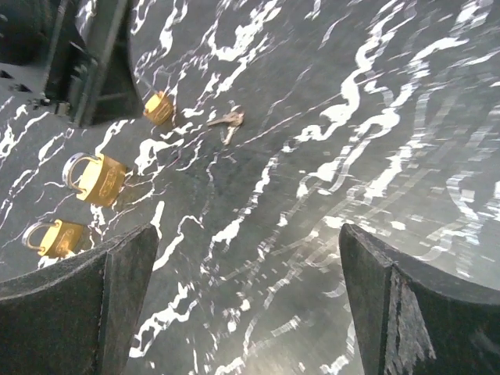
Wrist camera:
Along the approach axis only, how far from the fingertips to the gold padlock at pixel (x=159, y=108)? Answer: about 8.2in
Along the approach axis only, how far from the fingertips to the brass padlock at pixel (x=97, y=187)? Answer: about 5.1in
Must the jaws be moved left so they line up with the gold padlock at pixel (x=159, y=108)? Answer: yes
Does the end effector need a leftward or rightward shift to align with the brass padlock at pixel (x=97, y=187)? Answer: left
